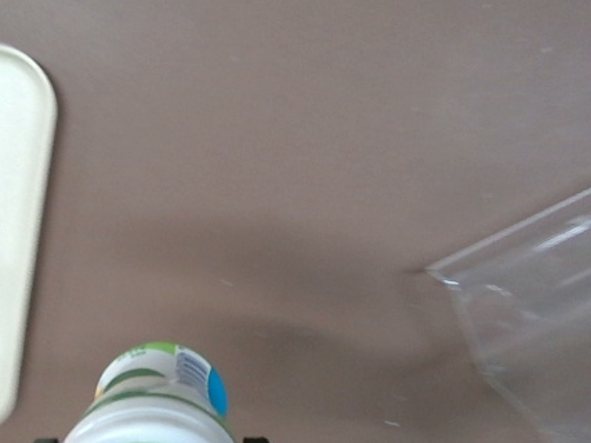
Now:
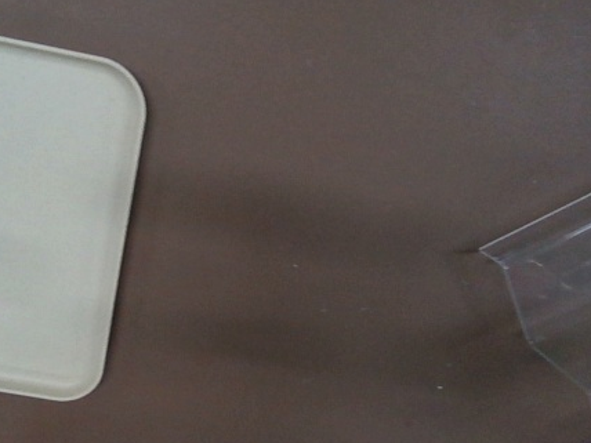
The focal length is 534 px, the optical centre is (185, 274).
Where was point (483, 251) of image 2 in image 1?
[432, 272]
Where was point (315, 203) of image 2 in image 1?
[247, 214]
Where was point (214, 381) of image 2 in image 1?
hidden
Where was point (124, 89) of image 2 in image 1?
[32, 81]
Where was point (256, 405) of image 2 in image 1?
hidden
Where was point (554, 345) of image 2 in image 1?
[515, 378]
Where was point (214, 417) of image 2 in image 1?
out of view
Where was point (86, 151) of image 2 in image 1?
out of view
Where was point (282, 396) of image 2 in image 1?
hidden
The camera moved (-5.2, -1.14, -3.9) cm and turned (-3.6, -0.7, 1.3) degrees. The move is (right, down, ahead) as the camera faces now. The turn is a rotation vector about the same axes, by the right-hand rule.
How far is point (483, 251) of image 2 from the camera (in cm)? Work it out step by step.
Match in image 1: (432, 272)
Lens distortion: small
With the camera's turn undone = (432, 272) rotated by (3.6, 0.7, -1.3) degrees = (440, 233)
Disparity in x = 440 − 483 = -43 px
Pixels from centre = 440 − 185 = 255 px
Depth = (focal length × move right − pixels from centre × move ahead) ÷ disparity = (534 × (-5.2) − 255 × (-3.9)) ÷ (-43) = (-2776.8 − (-994.5)) ÷ (-43) = -1782.3 ÷ (-43) = 41.4 cm
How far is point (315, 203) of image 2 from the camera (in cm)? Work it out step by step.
Match in image 1: (247, 214)
Lens distortion: small
With the camera's turn undone = (247, 214) rotated by (3.6, 0.7, -1.3) degrees = (252, 178)
Disparity in x = 252 − 315 = -63 px
Pixels from centre = 252 − 185 = 67 px
Depth = (focal length × move right − pixels from centre × move ahead) ÷ disparity = (534 × (-5.2) − 67 × (-3.9)) ÷ (-63) = (-2776.8 − (-261.3)) ÷ (-63) = -2515.5 ÷ (-63) = 39.9 cm
